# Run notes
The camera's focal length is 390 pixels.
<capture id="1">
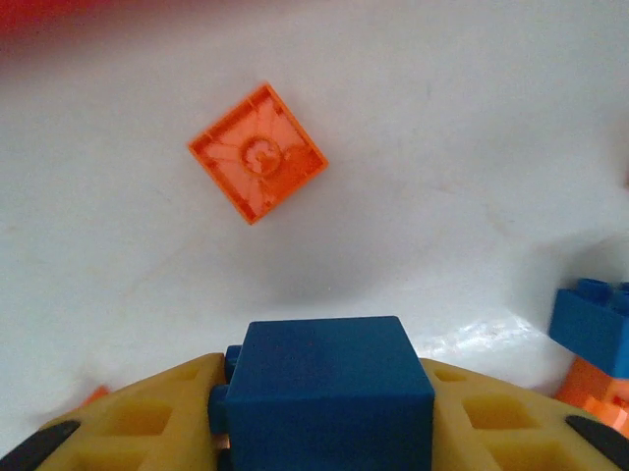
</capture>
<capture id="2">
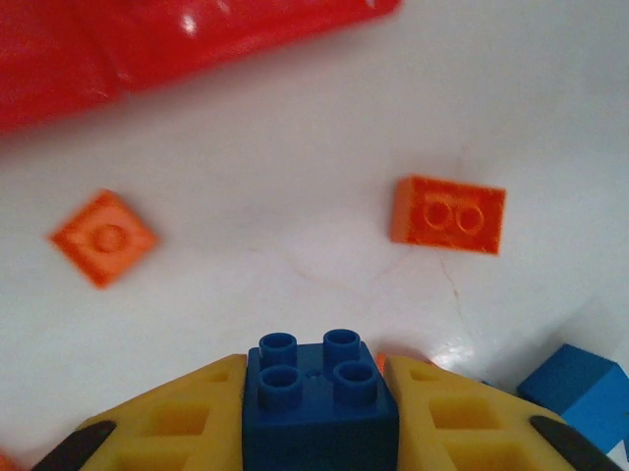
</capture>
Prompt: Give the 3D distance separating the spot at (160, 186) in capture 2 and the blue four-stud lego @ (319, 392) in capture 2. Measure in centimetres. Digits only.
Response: 13.4

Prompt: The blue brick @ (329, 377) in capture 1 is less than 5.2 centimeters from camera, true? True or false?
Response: False.

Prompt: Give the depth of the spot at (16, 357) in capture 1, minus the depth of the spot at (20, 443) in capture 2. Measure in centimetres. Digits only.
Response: -3.2

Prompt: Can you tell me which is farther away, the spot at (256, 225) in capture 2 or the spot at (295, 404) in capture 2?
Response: spot at (256, 225) in capture 2

